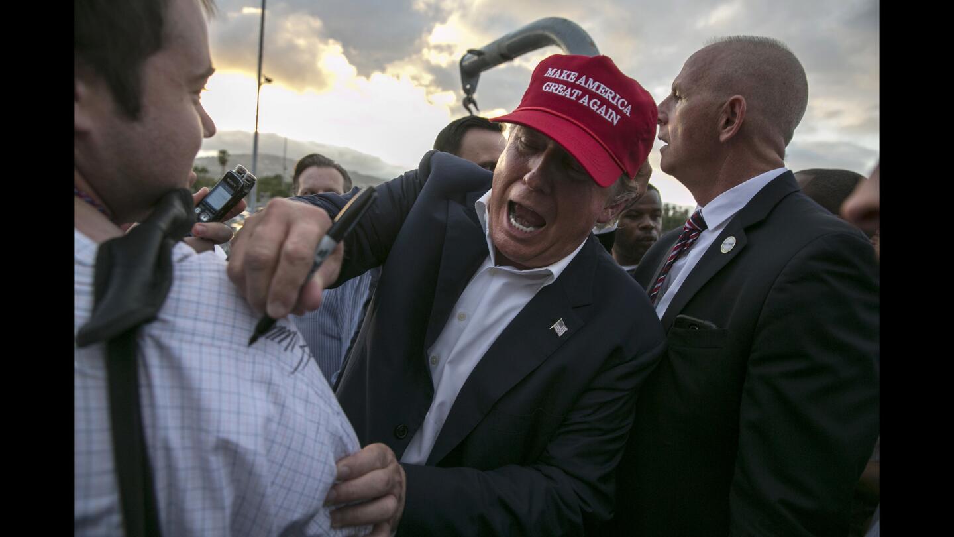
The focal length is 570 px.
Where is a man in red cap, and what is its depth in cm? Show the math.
Position in the image: (492, 311)
Edges: (454, 533), (546, 59)
Size in the image = sqrt((546 - 454)^2 + (533 - 59)^2) = 483 px
Actual size ≈ 60.7 cm
Depth = focal length * actual size / size in the image = 570 * 60.7 / 483 = 71.6 cm
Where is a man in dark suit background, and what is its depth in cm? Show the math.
Position in the image: (749, 324)
Edges: (749, 37), (752, 534)
Size in the image = sqrt((752 - 749)^2 + (534 - 37)^2) = 497 px
Actual size ≈ 61.9 cm
Depth = focal length * actual size / size in the image = 570 * 61.9 / 497 = 71.0 cm
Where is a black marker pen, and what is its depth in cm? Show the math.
Position in the image: (330, 242)
Edges: (250, 345), (372, 186)
Size in the image = sqrt((372 - 250)^2 + (345 - 186)^2) = 200 px
Actual size ≈ 14.6 cm
Depth = focal length * actual size / size in the image = 570 * 14.6 / 200 = 41.6 cm
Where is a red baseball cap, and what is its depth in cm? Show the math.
Position in the image: (589, 114)
Edges: (530, 75), (648, 152)
Size in the image = sqrt((648 - 530)^2 + (152 - 75)^2) = 141 px
Actual size ≈ 18.9 cm
Depth = focal length * actual size / size in the image = 570 * 18.9 / 141 = 76.4 cm
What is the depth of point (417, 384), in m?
0.70
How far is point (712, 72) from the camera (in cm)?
91.0
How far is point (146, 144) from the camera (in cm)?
39.9
